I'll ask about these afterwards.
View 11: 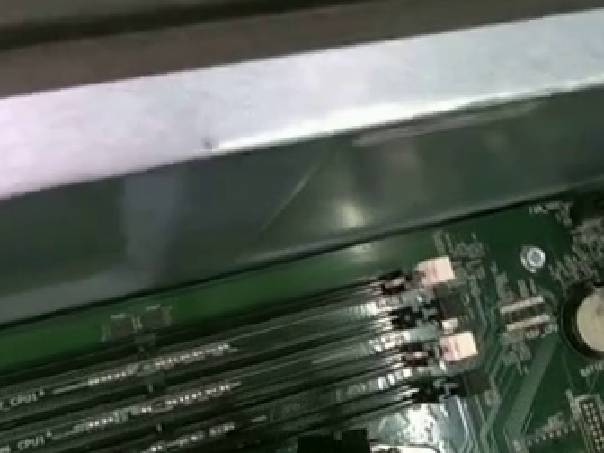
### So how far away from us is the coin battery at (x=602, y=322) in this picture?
Approximately 214mm.

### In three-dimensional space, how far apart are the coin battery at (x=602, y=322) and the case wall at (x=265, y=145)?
Approximately 192mm.

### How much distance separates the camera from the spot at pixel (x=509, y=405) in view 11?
Approximately 208mm.

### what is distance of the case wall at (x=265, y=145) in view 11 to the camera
Approximately 49mm.

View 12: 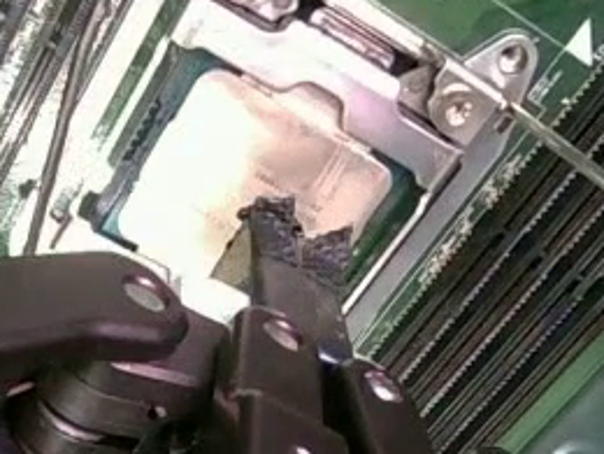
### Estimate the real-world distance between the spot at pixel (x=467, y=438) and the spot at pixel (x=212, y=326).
Approximately 109mm.

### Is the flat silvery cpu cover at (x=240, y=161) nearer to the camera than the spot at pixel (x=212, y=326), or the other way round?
The spot at pixel (x=212, y=326).

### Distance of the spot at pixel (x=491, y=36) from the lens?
Approximately 180mm.

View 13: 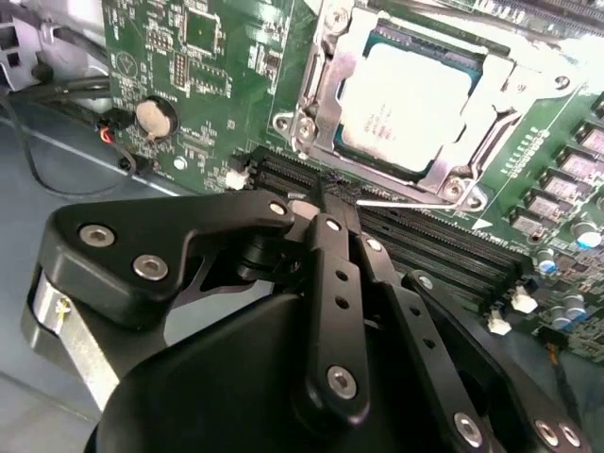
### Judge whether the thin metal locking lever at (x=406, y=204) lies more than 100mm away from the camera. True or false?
True.

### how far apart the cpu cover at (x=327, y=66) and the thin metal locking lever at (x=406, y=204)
Approximately 71mm.

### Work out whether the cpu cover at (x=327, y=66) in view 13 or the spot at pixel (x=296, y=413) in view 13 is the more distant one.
The cpu cover at (x=327, y=66) in view 13.

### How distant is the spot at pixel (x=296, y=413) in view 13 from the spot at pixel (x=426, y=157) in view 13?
Approximately 121mm.

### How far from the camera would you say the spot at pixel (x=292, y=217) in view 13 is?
Approximately 117mm.

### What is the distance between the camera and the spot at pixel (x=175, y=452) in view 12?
Approximately 113mm.

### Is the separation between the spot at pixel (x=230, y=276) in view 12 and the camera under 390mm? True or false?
True.

